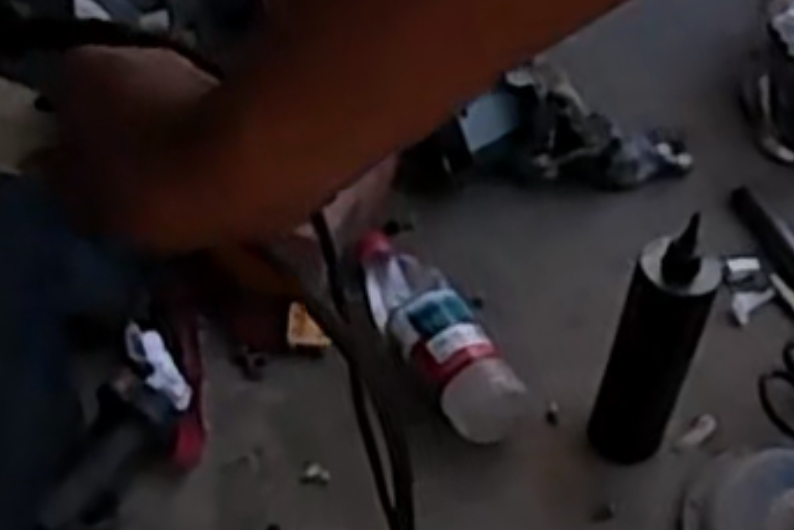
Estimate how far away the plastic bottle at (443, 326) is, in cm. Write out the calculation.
Endpoints: (371, 234), (505, 439)
Actual size ≈ 20.0 cm
Size in the image = √((505 − 371)² + (439 − 234)²) = 245 px
Focal length ≈ 1450 px
Distance from the camera = focal length × actual size / size in the image = 1450 × 20.0 / 245 = 118.4 cm
